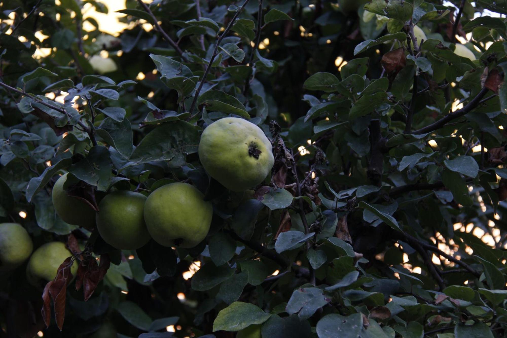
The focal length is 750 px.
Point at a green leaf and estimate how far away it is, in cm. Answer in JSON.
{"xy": [166, 143], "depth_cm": 79.8}
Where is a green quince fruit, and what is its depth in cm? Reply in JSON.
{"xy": [235, 153], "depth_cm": 76.4}
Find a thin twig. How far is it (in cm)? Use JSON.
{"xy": [302, 217], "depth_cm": 85.6}
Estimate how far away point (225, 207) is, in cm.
84.2
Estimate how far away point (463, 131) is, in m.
0.955
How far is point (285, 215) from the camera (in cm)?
85.8
